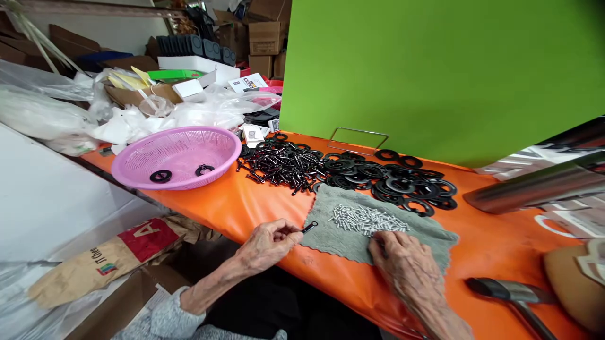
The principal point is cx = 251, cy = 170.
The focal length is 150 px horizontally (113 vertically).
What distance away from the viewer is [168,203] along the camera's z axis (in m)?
0.40

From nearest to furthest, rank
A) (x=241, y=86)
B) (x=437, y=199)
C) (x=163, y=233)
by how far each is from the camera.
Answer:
1. (x=437, y=199)
2. (x=163, y=233)
3. (x=241, y=86)

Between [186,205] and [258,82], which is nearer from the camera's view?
[186,205]

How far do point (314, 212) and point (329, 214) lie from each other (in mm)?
33

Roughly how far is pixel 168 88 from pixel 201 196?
1.970 feet

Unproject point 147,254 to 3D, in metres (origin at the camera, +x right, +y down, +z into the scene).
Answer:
(-0.389, 0.417, 0.551)

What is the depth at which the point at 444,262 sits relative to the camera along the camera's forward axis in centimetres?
25.4

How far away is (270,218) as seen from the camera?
33.1cm

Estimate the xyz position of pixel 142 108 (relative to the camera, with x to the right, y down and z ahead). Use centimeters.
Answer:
(-41.7, -31.1, 56.3)

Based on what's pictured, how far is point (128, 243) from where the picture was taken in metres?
0.55

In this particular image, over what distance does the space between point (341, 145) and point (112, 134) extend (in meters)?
0.88

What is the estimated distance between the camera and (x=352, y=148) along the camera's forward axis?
1.690 ft

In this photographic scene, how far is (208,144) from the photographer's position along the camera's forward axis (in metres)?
0.55

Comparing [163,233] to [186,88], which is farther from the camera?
[163,233]

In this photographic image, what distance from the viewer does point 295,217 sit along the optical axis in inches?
13.02

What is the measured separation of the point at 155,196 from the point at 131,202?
1.301 feet

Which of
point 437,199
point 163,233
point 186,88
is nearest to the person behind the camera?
point 437,199

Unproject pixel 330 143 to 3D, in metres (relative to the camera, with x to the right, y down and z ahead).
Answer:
(0.290, -0.129, 0.544)

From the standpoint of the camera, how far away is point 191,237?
26.33 inches

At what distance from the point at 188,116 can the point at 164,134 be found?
0.14m

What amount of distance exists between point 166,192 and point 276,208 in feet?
1.02

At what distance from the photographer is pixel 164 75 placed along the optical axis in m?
0.63

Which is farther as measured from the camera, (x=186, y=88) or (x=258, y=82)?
(x=258, y=82)
